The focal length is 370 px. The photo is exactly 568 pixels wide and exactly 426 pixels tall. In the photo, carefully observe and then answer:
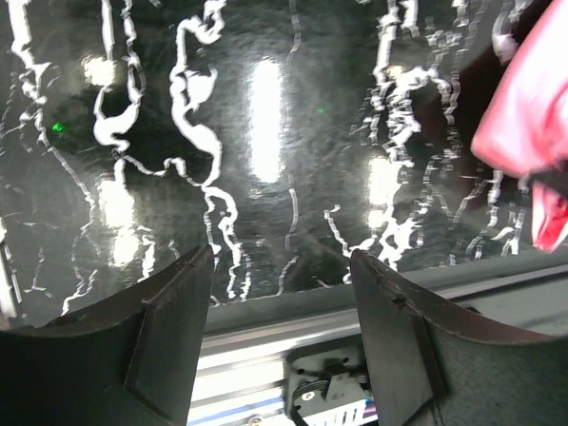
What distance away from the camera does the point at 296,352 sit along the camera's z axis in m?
0.30

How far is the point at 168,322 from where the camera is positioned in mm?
95

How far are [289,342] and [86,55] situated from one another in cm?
23.4

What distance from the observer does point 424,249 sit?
0.996 feet

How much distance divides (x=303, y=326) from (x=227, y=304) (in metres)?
0.07

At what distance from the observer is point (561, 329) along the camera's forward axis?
42.4 cm

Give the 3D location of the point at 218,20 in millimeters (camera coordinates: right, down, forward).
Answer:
(-34, -99, 190)

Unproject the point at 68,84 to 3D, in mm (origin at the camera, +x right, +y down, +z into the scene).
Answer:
(-104, -62, 178)

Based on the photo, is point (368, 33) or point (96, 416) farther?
point (368, 33)

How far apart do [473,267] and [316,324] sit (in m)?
0.16

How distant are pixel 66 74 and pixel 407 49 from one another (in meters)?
0.19

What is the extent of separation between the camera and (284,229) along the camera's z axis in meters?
0.25

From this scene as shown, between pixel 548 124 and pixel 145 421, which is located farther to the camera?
pixel 548 124

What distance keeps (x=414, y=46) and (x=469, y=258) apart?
0.19 meters

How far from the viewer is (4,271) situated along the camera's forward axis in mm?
199

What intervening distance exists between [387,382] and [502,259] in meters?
0.30

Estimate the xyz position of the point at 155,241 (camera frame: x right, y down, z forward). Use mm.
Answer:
(-77, 17, 222)

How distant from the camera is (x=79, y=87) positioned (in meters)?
0.18

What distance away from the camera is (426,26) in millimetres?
231

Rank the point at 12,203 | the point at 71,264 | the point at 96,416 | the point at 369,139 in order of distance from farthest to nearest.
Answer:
the point at 369,139 > the point at 71,264 > the point at 12,203 > the point at 96,416

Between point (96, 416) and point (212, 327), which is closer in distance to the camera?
point (96, 416)

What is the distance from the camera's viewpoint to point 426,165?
27.2 cm

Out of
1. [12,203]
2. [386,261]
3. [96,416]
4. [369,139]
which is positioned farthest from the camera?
[386,261]
